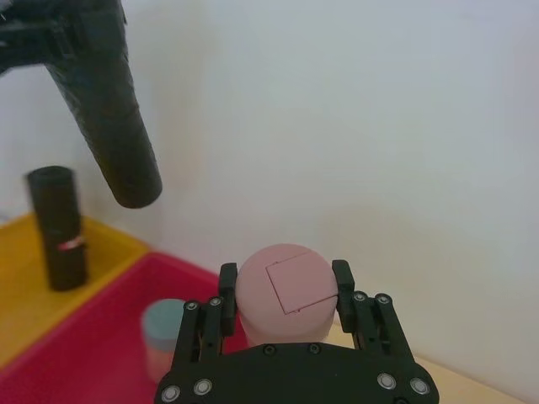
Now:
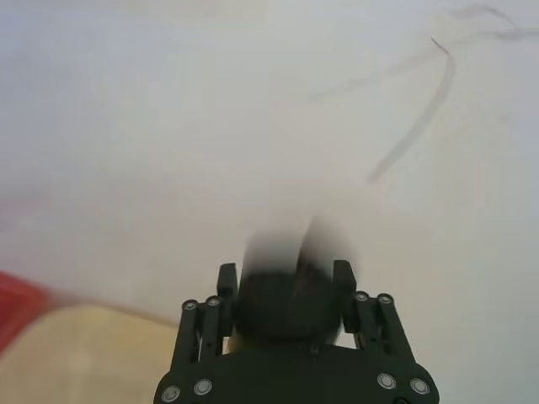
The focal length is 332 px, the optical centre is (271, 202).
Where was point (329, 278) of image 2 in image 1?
on the gripper
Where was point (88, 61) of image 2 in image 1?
[333, 116]
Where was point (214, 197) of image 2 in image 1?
[443, 224]
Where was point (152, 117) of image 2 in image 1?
[385, 155]
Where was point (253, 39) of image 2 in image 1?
[495, 71]
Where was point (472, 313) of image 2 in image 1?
out of view
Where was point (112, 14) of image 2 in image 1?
[358, 76]
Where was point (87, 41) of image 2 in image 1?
[334, 101]
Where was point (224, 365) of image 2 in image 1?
on the gripper
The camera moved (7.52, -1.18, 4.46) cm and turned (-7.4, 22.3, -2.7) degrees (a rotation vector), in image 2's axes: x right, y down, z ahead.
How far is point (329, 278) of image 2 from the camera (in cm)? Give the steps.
In image 1: it moves with the camera, so can't triangulate
Depth ≈ 15.9 cm
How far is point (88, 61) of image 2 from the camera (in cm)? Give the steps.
In image 1: (333, 116)
Lens distortion: small
Without the rotation = (333, 116) rotated by (7.4, -22.3, 2.7) degrees = (207, 68)
Shift in x = 207 − 88 = 119 px
Pixels from centre = 207 − 271 = -64 px
Depth = (focal length × move right − pixels from centre × move ahead) / shift = (332 × 7.52 − (-64) × 4.46) / 119 = (2496.64 − (-285.44)) / 119 = 2782.08 / 119 = 23.4 cm
